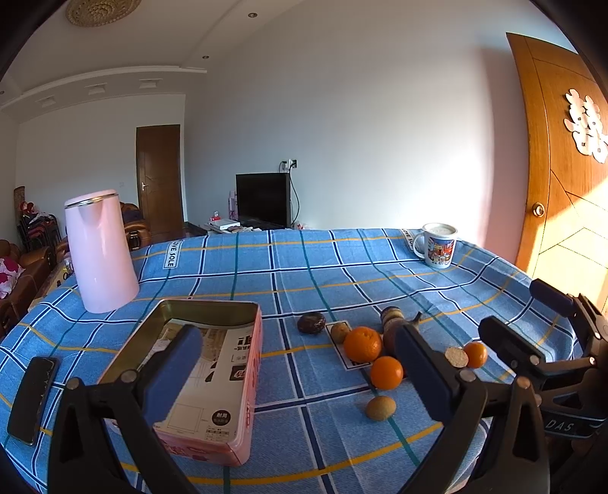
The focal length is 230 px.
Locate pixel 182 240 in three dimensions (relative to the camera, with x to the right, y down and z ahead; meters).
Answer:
(-0.282, -0.048, 0.519)

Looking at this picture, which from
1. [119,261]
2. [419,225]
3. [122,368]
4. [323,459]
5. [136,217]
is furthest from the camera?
[136,217]

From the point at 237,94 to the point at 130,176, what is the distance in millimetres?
2477

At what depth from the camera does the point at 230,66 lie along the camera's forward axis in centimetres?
209.4

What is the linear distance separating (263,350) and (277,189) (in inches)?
64.77

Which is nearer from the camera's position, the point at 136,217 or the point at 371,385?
the point at 371,385

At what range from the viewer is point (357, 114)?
1273 millimetres

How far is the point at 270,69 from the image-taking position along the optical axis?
166.5cm

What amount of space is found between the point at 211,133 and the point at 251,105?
1.070 m

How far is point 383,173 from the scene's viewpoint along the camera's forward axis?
1281 millimetres

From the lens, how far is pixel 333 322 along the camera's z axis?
329 mm

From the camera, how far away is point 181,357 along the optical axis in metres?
0.083

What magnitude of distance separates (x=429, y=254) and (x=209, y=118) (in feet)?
11.164

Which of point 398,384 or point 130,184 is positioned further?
point 130,184

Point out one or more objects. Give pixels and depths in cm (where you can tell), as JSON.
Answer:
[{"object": "open pink tin", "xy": [212, 365], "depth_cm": 24.2}, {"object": "wooden door", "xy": [562, 190]}, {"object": "pink kettle", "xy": [100, 251], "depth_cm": 29.7}, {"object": "black phone", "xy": [32, 398]}]

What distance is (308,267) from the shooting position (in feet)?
1.658

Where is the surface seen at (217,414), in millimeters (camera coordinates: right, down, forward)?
(-77, 149, 179)

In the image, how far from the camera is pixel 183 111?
3400 mm
